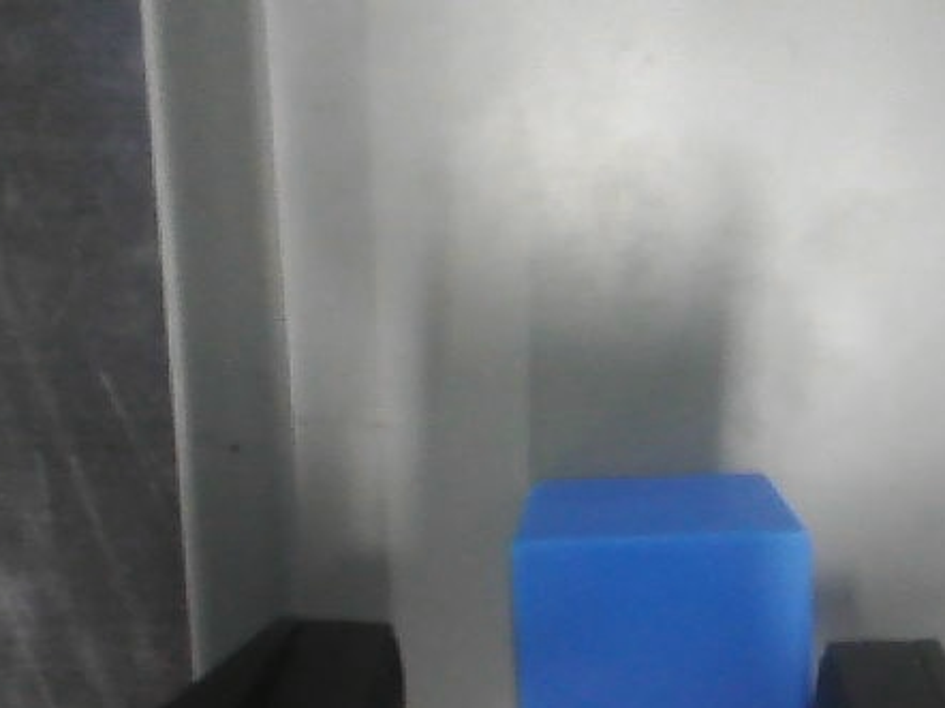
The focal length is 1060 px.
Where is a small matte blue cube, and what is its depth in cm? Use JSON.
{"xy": [661, 589], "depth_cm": 11.9}
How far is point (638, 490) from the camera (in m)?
0.144
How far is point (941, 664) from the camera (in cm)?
11.2
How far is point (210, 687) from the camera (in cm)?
10.1
